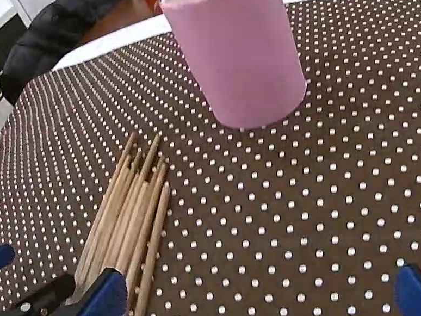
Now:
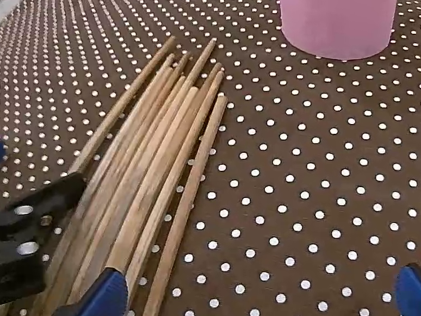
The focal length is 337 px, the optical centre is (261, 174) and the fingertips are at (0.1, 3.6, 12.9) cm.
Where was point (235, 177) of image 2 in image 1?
[180, 250]
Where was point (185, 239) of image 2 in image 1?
[149, 306]
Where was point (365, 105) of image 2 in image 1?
[279, 165]
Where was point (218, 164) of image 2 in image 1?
[168, 242]
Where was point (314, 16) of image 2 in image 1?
[227, 98]
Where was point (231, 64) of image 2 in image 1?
[174, 153]
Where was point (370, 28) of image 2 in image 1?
[278, 92]
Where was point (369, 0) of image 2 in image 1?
[269, 69]
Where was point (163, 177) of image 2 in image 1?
[129, 260]
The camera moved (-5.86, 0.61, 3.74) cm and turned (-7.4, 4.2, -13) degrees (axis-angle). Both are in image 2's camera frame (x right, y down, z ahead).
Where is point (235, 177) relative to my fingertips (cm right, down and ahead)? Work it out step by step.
Same point in image 1: (180, 250)
Lens distortion: small
Corrected for the turn = (180, 250) rotated by (7.4, -4.2, 13) degrees = (145, 184)
Shift in x = 145 - 235 = -90 px
Pixels from centre = 145 - 261 = -116 px
Depth = (focal length * move right - pixels from centre * move ahead) / shift = (337 * (-5.86) - (-116) * 3.74) / (-90) = (-1974.82 - (-433.84)) / (-90) = -1540.98 / (-90) = 17.1 cm
Right of the camera = (x - centre x) * depth / focal length = (235 - 261) * 17.1 / 337 = -1.3 cm
Down from the camera = (y - centre y) * depth / focal length = (177 - 174) * 17.1 / 337 = 0.2 cm
From the fingertips = (right, down, depth) - fingertips = (-1.3, 0.2, 17.1) - (0.1, 3.6, 12.9) = (-1.4, -3.4, 4.2) cm
Between the fingers? no
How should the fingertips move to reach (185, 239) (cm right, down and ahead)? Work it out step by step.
Same point in image 1: (149, 306)
Lens distortion: too large to triangulate
Estimated depth ≈ 14.5 cm
Right of the camera ≈ -3.4 cm
Down from the camera ≈ 2.9 cm
From the fingertips = (right, down, depth) - fingertips = (-3.4, 2.9, 14.5) - (0.1, 3.6, 12.9) = (-3.5, -0.7, 1.6) cm
Between the fingers? no
